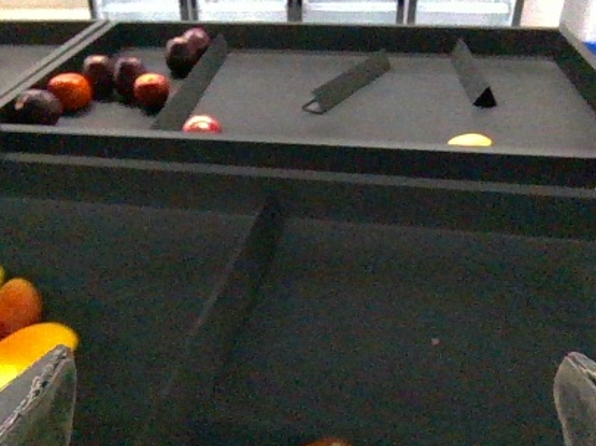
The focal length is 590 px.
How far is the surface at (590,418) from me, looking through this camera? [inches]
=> about 3.6 inches
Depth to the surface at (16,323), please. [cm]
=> about 63.9 centimeters
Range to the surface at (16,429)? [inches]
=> about 3.0 inches
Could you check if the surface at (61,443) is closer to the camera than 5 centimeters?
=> nope
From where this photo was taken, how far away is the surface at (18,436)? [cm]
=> about 7.6 centimeters
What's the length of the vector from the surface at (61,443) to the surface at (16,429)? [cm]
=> about 1.6 centimeters
